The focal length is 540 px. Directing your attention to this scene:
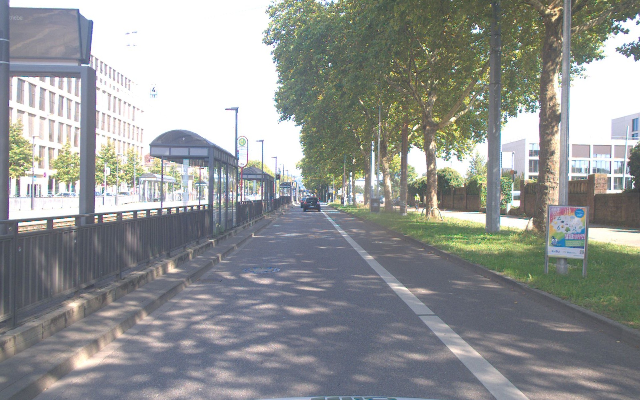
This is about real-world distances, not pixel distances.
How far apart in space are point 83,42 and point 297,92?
67.3ft

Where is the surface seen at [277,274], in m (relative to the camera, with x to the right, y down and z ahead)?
(-0.94, 1.47, 10.64)

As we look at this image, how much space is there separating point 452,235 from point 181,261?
10775 mm

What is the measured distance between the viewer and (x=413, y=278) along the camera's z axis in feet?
32.5

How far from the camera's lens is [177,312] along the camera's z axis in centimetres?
729

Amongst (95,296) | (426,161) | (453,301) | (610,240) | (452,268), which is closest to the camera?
(95,296)

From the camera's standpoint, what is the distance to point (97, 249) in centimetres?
694

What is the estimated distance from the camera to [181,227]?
11.6m

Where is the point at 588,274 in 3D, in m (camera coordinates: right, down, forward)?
(4.67, 1.31, 9.53)

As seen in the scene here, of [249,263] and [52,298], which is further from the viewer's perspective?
[249,263]

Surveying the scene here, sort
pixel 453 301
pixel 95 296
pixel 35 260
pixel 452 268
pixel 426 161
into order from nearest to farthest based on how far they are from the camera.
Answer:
pixel 35 260
pixel 95 296
pixel 453 301
pixel 452 268
pixel 426 161

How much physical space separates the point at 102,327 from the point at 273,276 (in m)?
4.79

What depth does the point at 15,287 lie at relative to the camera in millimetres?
5031

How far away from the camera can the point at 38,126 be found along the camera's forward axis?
71.4 metres

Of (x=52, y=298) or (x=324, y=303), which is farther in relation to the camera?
(x=324, y=303)

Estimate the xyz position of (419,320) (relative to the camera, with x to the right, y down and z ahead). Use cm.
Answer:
(117, 147, 669)

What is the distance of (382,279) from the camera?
980cm

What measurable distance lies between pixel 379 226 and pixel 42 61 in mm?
20119

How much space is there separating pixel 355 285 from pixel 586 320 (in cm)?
373

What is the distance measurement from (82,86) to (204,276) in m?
4.81

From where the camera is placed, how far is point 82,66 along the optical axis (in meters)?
7.24

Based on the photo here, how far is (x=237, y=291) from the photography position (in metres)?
8.85

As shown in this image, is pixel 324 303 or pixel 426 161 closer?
pixel 324 303
